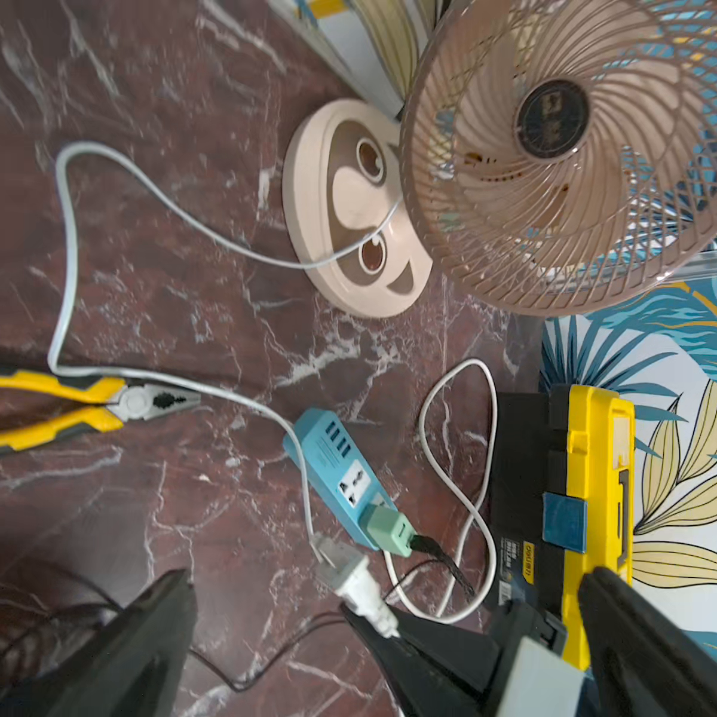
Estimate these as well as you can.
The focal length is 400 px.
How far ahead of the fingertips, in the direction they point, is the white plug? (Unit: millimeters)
57
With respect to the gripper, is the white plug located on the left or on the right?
left
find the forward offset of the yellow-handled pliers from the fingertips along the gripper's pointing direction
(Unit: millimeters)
170
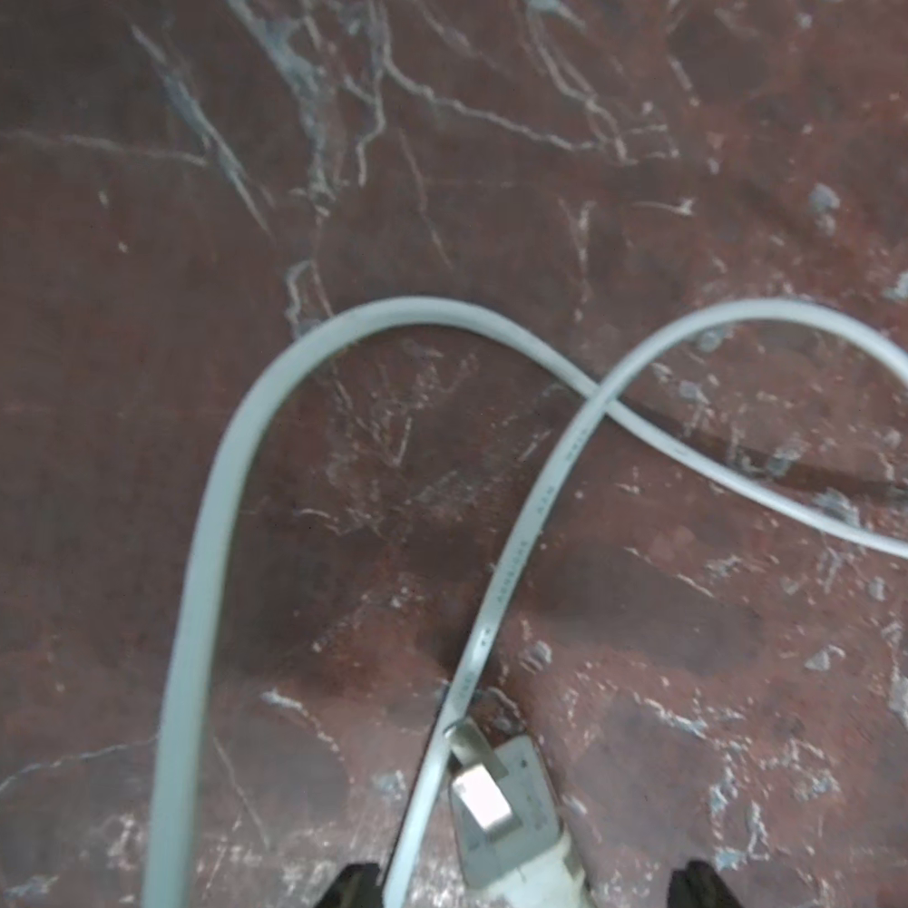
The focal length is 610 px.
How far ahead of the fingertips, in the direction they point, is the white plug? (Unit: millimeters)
8
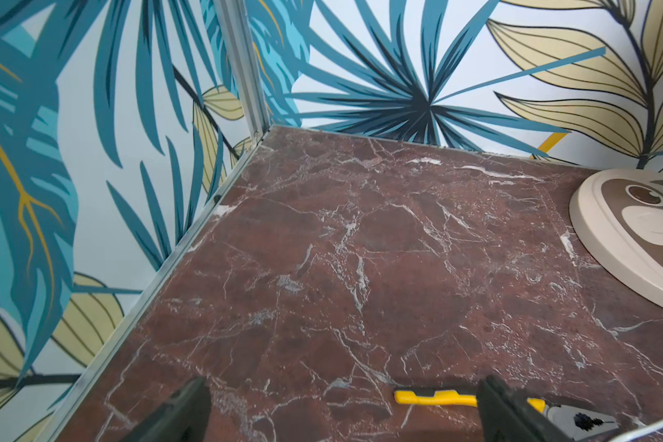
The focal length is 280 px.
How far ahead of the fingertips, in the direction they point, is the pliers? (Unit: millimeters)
72
